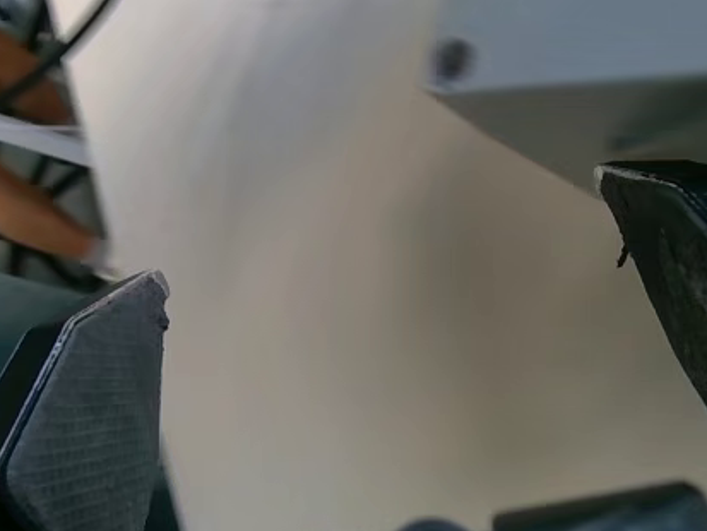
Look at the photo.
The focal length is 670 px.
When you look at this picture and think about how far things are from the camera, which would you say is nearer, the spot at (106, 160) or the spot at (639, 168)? The spot at (639, 168)
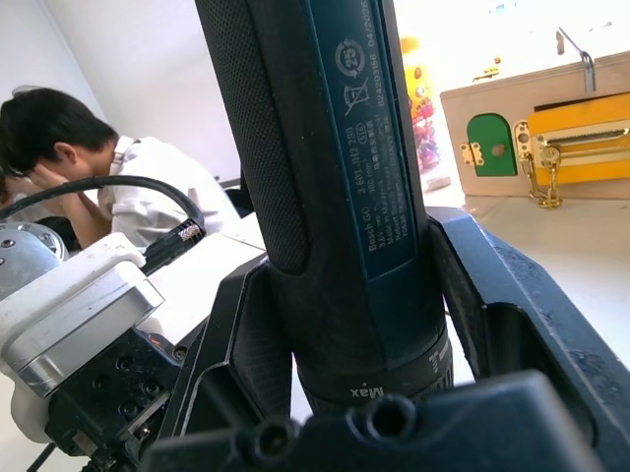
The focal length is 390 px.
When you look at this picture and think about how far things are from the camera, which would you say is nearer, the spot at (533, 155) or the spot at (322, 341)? The spot at (322, 341)
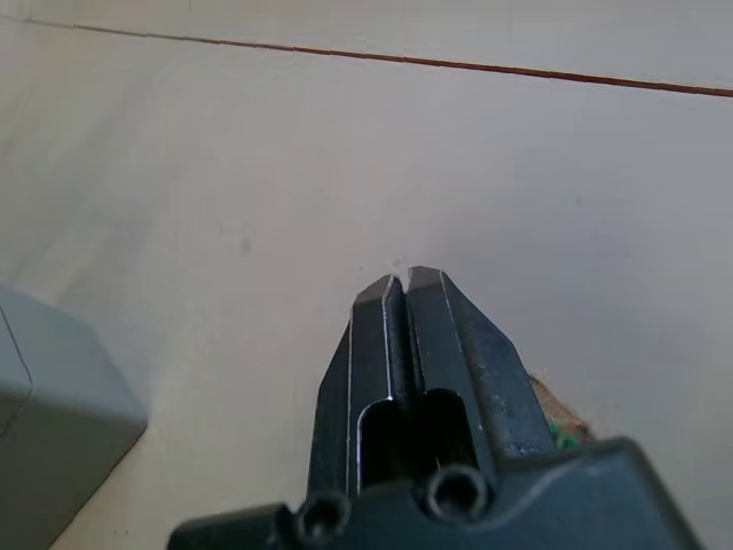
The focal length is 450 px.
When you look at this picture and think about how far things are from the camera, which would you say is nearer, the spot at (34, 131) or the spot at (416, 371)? The spot at (416, 371)
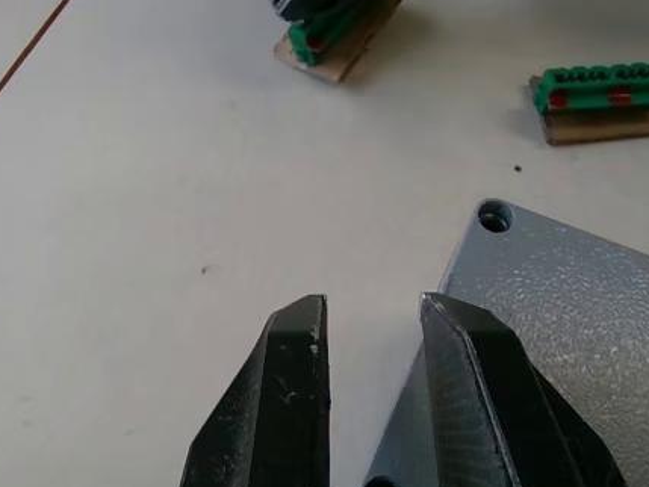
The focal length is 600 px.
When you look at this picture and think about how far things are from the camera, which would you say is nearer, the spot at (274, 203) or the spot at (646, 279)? The spot at (646, 279)
